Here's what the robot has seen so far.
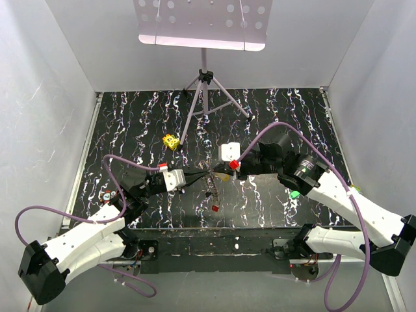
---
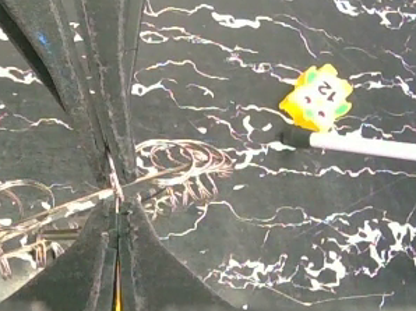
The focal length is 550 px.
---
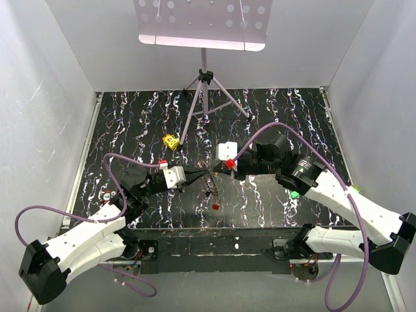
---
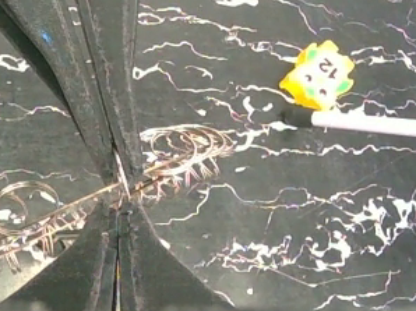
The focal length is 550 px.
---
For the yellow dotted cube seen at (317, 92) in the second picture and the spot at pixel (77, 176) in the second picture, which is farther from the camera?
the yellow dotted cube seen at (317, 92) in the second picture

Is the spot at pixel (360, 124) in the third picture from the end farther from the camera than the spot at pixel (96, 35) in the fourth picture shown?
yes

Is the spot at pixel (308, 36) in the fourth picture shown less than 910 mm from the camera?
yes

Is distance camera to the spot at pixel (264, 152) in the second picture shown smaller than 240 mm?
no

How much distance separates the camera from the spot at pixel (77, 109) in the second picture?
149 mm

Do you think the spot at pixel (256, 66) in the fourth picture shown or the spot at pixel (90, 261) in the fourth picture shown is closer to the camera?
the spot at pixel (90, 261) in the fourth picture shown

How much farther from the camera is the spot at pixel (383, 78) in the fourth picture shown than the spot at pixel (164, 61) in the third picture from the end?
91 mm

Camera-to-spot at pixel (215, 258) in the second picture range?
465 mm

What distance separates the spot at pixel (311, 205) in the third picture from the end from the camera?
523 mm

